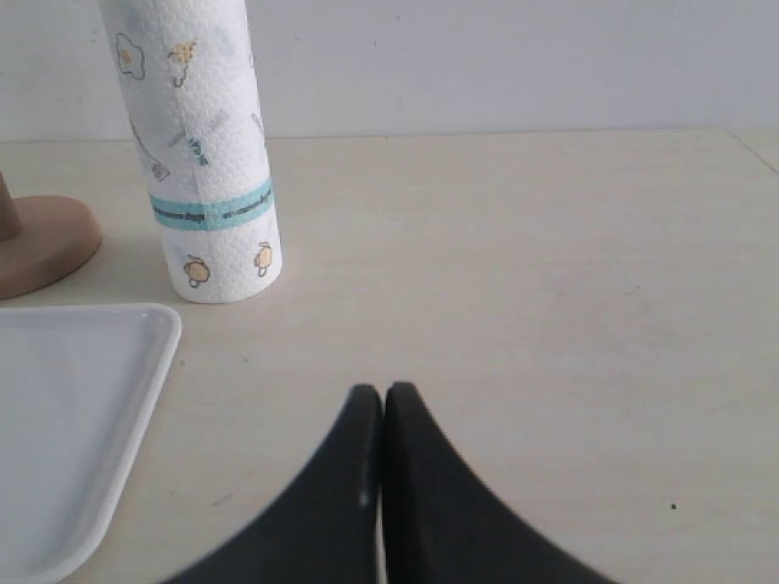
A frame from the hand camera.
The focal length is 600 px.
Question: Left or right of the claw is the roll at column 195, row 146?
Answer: Relative to my fingers, the roll at column 195, row 146 is on my left.

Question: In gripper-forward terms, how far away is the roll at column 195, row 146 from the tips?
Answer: The along-axis distance from the fingertips to the roll at column 195, row 146 works out to 26.4 centimeters.

